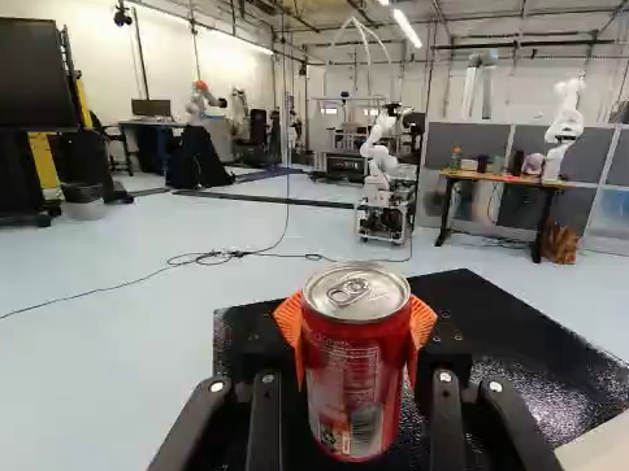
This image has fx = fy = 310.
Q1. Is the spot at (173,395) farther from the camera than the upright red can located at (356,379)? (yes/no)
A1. Yes.

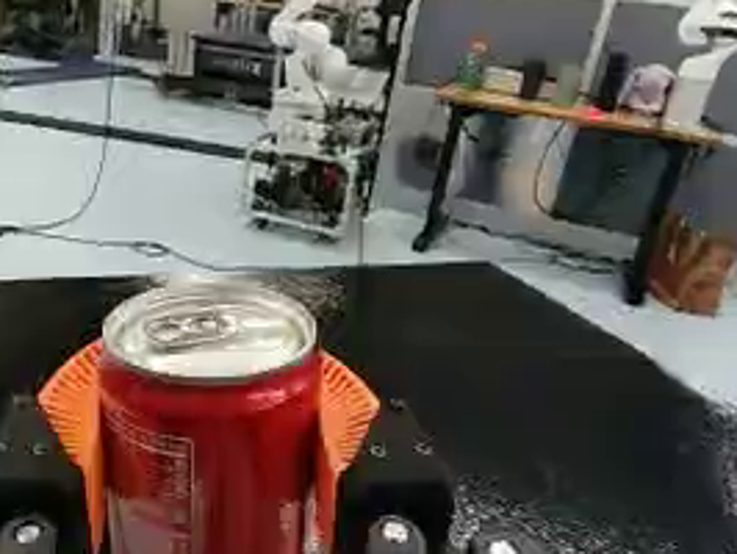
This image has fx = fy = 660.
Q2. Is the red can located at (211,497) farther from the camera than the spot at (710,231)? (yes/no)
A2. No.

